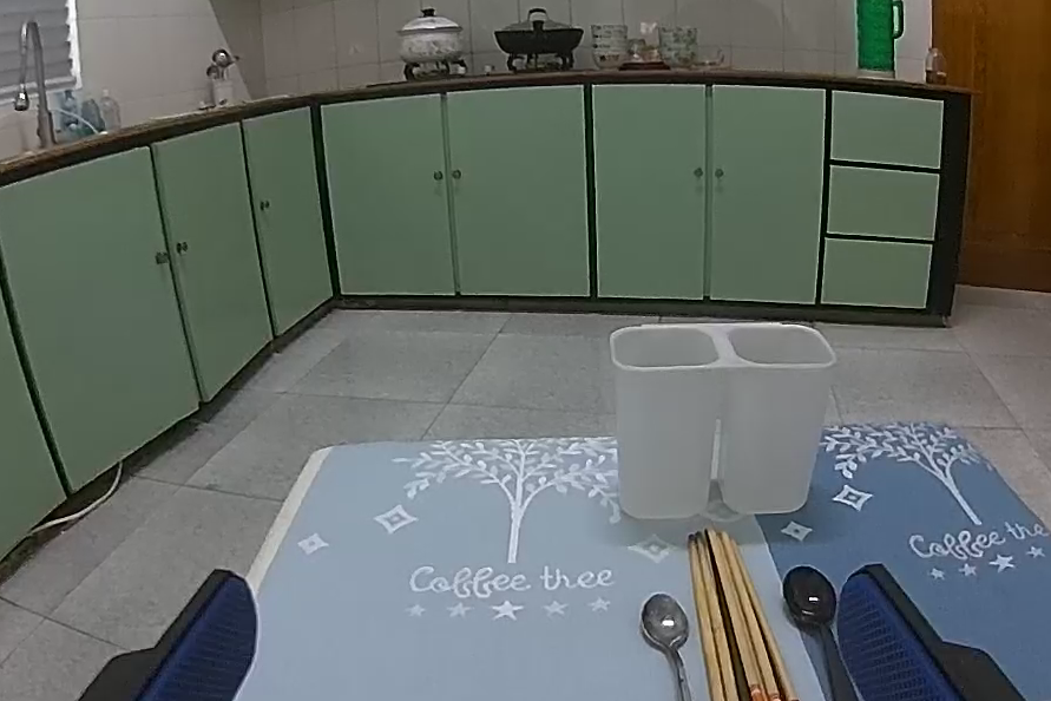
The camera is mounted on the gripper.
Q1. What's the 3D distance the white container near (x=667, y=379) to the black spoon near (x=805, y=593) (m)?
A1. About 0.161 meters, straight-line.

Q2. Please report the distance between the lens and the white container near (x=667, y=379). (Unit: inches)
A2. The depth is 17.9 inches.

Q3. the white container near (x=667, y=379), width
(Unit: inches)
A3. It measures about 2.7 inches.

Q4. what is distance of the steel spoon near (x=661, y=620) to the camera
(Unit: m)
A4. I'd estimate 0.405 meters.

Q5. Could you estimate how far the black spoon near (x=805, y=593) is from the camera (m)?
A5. Roughly 0.406 meters.

